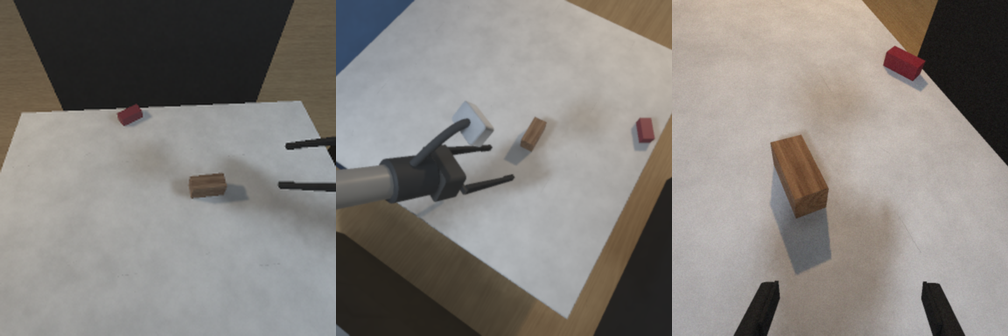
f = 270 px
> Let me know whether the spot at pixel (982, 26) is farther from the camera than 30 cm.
yes
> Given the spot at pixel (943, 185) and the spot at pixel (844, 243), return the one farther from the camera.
the spot at pixel (943, 185)
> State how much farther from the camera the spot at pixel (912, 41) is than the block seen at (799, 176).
150.2 cm
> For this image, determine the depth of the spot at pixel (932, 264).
24.4 cm
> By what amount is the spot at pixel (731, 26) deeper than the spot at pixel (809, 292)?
21.8 cm
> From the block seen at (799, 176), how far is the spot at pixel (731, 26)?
33.6 cm
